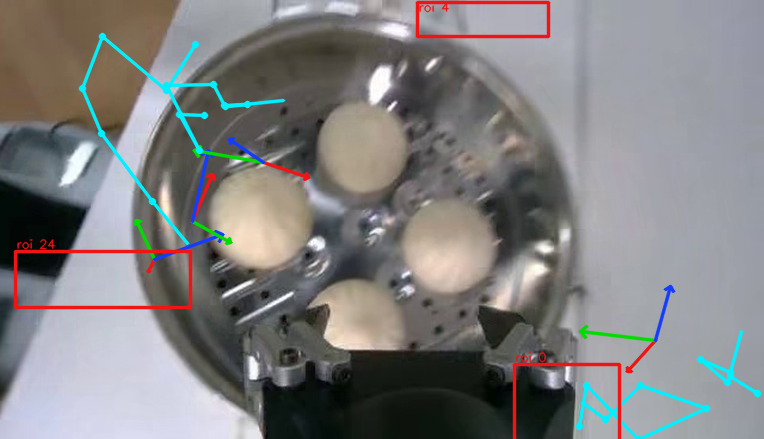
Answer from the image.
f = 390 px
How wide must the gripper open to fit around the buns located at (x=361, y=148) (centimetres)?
7.4
